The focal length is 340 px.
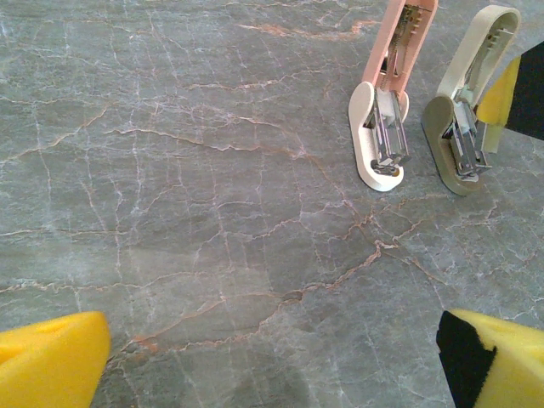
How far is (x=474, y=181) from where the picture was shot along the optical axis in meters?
0.214

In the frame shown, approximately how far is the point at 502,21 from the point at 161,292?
0.237 meters

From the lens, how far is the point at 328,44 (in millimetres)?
243

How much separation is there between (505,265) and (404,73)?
132mm

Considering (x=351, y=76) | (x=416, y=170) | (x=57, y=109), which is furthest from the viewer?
(x=351, y=76)

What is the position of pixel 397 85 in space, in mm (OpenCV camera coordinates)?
(80, -73, 204)

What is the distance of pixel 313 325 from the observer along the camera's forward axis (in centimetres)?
15.1

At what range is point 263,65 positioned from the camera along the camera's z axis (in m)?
0.214

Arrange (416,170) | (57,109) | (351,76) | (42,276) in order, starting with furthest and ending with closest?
(351,76)
(416,170)
(57,109)
(42,276)

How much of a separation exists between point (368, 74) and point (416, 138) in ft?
0.191

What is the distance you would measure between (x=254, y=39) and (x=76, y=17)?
105 millimetres

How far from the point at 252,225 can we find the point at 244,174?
0.028m

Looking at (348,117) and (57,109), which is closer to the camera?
(57,109)

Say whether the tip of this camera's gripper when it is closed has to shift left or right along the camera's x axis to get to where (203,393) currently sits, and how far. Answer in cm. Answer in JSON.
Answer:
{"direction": "left", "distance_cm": 2.6}

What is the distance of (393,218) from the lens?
0.192m

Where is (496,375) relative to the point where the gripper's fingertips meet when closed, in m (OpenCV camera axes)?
(0.047, 0.001, -0.024)

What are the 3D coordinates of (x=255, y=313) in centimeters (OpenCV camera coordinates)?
(-0.5, 4.7, 14.6)

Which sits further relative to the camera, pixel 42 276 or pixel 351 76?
pixel 351 76

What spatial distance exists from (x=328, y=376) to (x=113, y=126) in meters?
0.154

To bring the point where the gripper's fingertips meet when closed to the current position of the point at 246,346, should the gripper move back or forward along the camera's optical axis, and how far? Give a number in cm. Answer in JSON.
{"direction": "forward", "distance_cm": 4.5}

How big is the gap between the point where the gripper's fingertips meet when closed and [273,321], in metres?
0.056

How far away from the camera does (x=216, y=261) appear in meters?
0.151

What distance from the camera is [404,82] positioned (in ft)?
0.656

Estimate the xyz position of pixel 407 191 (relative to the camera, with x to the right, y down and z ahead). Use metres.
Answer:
(0.086, -0.008, 0.204)

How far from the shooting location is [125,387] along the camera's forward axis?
121 millimetres

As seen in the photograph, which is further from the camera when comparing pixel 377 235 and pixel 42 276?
pixel 377 235

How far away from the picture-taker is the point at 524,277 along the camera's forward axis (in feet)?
0.666
